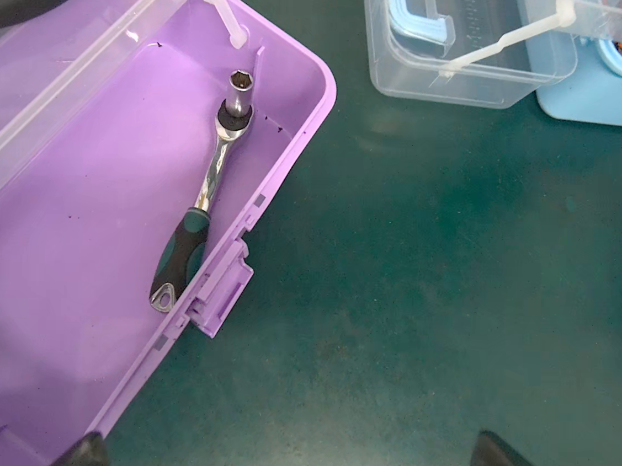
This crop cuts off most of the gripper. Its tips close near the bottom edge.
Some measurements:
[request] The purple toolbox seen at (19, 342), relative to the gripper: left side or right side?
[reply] Left, as far as I can tell.
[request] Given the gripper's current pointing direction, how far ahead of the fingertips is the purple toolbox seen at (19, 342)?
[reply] Approximately 0.108m.
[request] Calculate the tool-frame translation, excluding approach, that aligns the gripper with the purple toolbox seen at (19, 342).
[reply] Shift 0.158m left and 0.054m down.
